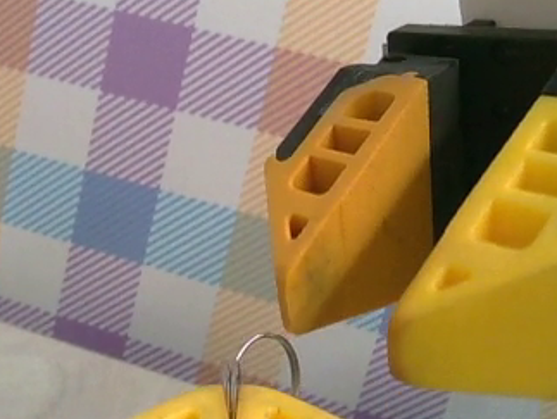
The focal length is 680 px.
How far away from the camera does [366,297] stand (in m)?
0.154

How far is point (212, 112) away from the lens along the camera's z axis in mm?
707

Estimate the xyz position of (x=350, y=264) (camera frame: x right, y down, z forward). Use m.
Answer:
(0.015, 0.012, 0.146)

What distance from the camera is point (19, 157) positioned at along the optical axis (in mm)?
744

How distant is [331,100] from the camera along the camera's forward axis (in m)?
0.163

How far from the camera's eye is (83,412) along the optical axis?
1.911ft

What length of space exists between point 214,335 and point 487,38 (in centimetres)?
62.8

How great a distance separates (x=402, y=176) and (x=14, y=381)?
53.8cm

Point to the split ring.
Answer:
(261, 361)

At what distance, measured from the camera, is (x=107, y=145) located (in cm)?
72.8

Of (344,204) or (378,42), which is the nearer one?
(344,204)

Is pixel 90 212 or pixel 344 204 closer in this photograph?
pixel 344 204

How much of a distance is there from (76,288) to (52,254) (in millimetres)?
48

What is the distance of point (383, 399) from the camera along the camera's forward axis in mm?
739

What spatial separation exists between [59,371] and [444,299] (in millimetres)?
585

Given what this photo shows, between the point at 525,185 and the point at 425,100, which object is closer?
the point at 525,185

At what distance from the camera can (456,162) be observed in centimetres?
17.7

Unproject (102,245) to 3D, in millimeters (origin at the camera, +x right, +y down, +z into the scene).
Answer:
(-198, 40, 752)
